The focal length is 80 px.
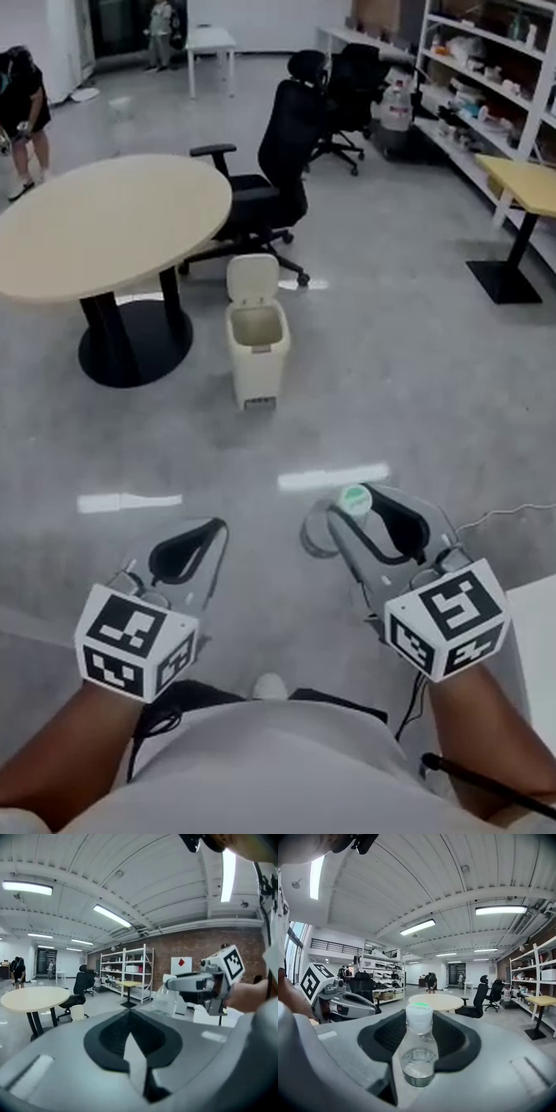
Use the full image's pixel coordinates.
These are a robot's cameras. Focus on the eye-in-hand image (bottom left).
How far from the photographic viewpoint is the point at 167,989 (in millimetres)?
171

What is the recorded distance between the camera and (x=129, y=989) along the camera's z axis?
2.40m

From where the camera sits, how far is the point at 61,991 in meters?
0.89

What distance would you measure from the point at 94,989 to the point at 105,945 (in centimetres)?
304.8

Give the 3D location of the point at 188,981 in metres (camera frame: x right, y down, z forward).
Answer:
(0.097, 0.017, 0.151)

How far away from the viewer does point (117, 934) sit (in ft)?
10.55

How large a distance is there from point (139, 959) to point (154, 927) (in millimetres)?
1388

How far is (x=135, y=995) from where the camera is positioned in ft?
9.53

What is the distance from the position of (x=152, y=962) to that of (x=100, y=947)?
13.739ft

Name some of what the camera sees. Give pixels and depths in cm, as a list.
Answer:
- red diamond sign [181, 963]: 194.7 cm

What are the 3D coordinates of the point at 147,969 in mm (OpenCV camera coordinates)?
(323, -107, 2947)

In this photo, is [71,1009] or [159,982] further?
[159,982]

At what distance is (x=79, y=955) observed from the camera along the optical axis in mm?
5334

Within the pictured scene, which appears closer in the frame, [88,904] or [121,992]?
[88,904]

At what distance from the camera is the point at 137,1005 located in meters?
2.40

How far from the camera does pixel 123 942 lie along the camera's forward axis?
387.0 cm

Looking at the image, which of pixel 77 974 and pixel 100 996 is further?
pixel 100 996

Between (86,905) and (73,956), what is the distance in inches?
198.58
